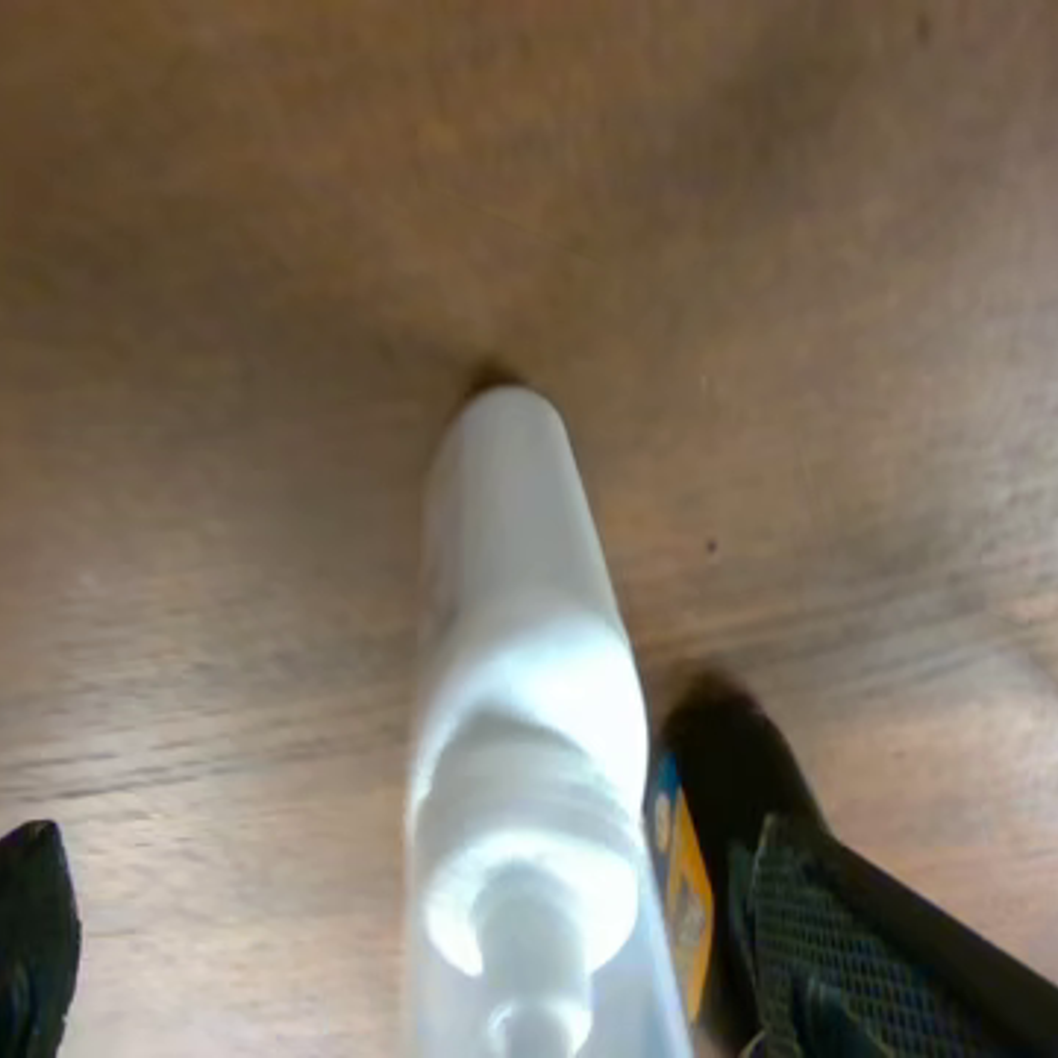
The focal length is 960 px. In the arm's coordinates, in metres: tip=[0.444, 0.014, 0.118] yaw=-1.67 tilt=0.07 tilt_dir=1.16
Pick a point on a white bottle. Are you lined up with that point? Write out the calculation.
White bottle: at (539, 983)
Where the gripper would land: (427, 691)
Offset right in the picture ≈ 0.013 m
Offset up in the picture ≈ -0.014 m
Picture right, in the arm's axes = (cos(yaw), sin(yaw)) = (cos(-1.67), sin(-1.67)) = (-0.099, -0.995)
Picture up, in the arm's axes = (-sin(yaw), cos(yaw)) = (0.995, -0.099)
Move = offset right × picture right + offset up × picture up = 0.013 × (-0.099, -0.995) + (-0.014) × (0.995, -0.099) = (-0.015, -0.012) m
Goal = tip + move = (0.444, 0.014) + (-0.015, -0.012) = (0.429, 0.002) m
Distance to move = √((-0.015)² + (-0.012)²) = 0.019 m
Lined up (within 0.02 m)? 0.019 < 0.02, so yes
